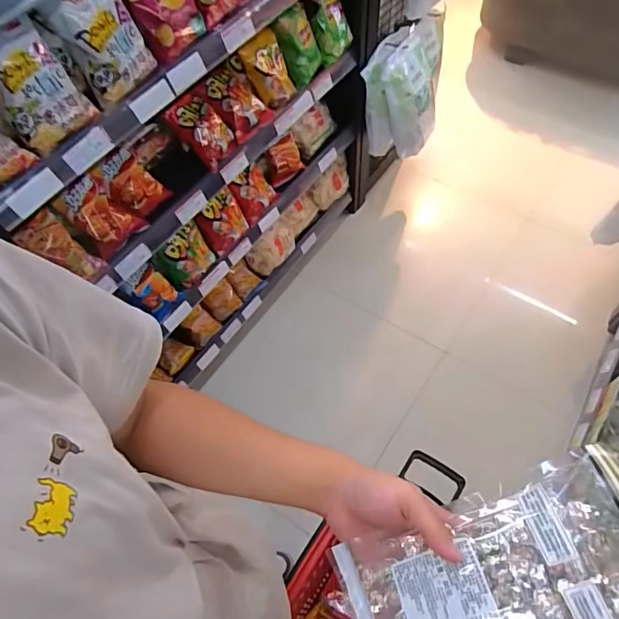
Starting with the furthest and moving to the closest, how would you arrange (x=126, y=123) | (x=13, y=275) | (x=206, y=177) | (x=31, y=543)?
1. (x=206, y=177)
2. (x=126, y=123)
3. (x=13, y=275)
4. (x=31, y=543)

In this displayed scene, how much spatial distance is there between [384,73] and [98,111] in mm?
1093

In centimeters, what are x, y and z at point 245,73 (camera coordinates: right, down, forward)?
(-18.0, -67.1, 140.3)

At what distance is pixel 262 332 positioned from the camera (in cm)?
200.5

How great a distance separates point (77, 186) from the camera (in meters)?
1.111

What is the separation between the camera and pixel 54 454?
261 millimetres

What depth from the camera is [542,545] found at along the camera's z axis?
0.323 metres

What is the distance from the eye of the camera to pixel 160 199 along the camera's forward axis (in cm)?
123.5

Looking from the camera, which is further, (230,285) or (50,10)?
(230,285)

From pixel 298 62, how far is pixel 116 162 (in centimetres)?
66.4

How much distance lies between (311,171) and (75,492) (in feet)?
5.456

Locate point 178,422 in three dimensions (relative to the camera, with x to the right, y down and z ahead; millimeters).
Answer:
(-126, 111, 445)

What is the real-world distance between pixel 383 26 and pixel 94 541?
76.51 inches

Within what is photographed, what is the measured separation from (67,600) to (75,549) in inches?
1.01

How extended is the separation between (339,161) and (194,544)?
175.6 centimetres

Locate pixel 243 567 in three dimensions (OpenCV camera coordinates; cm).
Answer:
(-7.7, 30.1, 51.7)

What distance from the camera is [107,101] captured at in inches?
38.86

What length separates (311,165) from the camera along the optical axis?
1.787m

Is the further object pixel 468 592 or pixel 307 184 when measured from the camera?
pixel 307 184

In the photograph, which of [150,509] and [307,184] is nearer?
[150,509]

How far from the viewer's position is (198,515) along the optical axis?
0.550 meters

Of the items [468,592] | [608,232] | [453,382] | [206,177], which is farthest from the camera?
[453,382]

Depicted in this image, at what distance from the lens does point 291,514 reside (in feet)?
4.714
